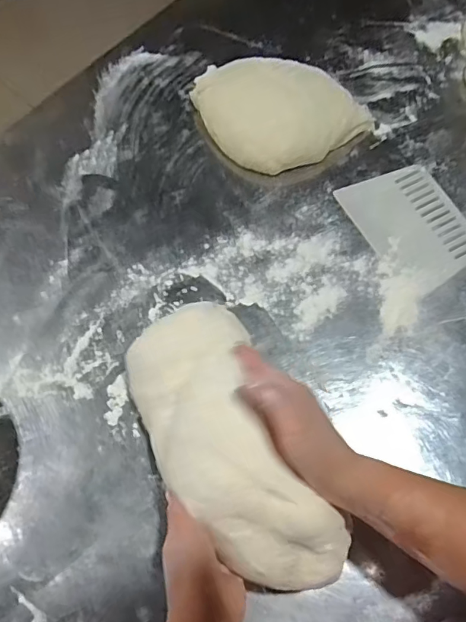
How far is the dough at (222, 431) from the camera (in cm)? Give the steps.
Edge pixels: (160, 318), (302, 591)
True size ~ 25.0 cm
Size in the image = sqrt((302 - 160)**2 + (591 - 318)**2) = 308 px
Focal length ~ 480 px
Distance = focal length * true size / size in the image = 480 * 25.0 / 308 = 39.0 cm
